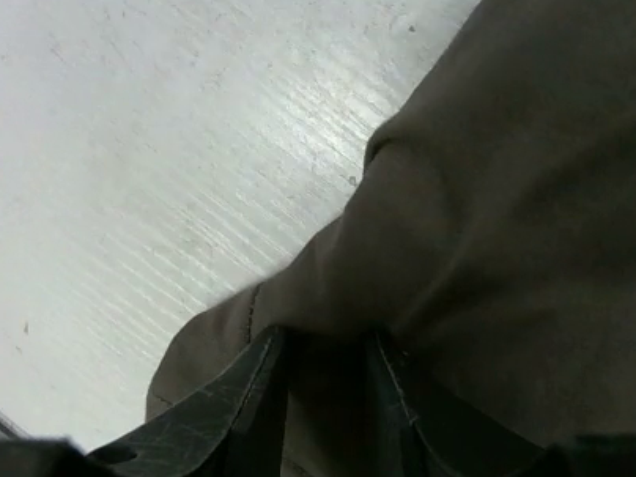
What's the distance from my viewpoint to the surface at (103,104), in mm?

158 millimeters from the camera.

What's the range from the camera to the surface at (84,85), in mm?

Maybe 158 millimeters.

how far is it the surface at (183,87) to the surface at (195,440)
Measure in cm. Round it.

About 9 centimeters.

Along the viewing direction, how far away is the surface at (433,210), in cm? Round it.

The depth is 12 centimeters.

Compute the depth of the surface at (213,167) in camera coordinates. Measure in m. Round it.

0.15 meters from the camera.

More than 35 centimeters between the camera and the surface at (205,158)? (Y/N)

N

